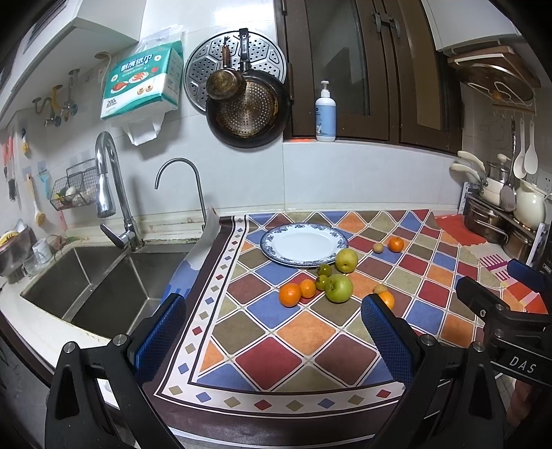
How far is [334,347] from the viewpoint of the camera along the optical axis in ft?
0.876

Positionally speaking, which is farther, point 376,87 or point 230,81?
point 376,87

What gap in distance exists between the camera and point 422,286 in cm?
35.3

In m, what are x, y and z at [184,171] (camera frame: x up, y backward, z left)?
(0.192, -0.589, 0.272)

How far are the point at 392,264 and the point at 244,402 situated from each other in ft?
1.356

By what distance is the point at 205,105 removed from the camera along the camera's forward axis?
0.494 meters

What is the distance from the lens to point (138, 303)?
58.0 cm

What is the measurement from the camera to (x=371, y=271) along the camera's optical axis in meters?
0.418

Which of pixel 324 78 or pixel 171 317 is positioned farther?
pixel 324 78

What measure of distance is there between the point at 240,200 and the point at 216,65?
1.380 ft

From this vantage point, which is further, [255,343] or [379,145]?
[379,145]

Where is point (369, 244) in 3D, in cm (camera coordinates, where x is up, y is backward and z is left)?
(-2.5, -51.8, -25.3)

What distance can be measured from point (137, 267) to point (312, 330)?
57.6 cm

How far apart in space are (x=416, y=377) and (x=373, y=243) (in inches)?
20.66

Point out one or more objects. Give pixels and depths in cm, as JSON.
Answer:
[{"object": "steel double sink", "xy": [100, 286], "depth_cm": 42.9}]

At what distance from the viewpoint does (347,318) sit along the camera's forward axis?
0.315m

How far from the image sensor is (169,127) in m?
0.523

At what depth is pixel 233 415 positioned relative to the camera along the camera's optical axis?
18.0 centimetres
